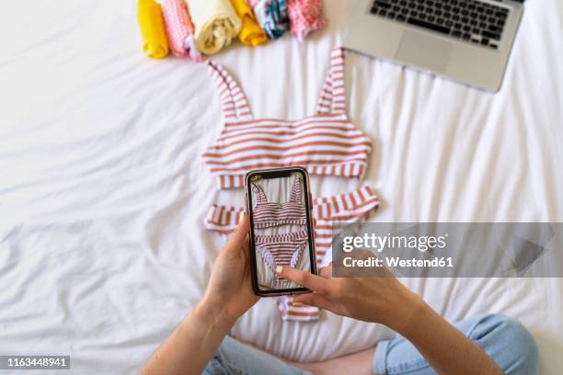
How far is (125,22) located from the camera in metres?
1.05

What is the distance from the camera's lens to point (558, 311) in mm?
768

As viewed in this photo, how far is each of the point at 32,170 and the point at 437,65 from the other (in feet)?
2.55

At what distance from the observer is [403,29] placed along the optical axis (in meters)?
1.01

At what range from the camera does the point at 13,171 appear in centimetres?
91

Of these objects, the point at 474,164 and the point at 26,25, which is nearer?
the point at 474,164

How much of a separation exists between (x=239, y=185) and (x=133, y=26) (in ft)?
1.44

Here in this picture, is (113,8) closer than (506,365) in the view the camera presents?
No

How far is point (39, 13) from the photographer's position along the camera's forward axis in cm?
107

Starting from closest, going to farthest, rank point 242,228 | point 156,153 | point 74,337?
1. point 242,228
2. point 74,337
3. point 156,153

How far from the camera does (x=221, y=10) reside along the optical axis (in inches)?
38.1

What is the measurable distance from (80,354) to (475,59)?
2.83 ft

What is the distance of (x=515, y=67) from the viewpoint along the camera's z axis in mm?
951

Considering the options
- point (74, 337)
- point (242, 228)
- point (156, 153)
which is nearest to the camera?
point (242, 228)

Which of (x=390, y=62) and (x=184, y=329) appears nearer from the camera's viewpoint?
(x=184, y=329)

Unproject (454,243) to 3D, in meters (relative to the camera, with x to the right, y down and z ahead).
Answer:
(0.28, 0.09, 0.82)

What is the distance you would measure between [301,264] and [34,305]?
1.50 ft

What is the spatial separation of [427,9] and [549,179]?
0.42 m

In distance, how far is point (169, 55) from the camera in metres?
1.02

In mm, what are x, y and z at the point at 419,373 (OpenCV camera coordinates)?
(208, 279, 757)

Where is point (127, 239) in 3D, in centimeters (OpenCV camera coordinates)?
(-26, 9, 85)

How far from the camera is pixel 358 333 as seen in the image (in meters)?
0.81

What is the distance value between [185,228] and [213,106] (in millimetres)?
252
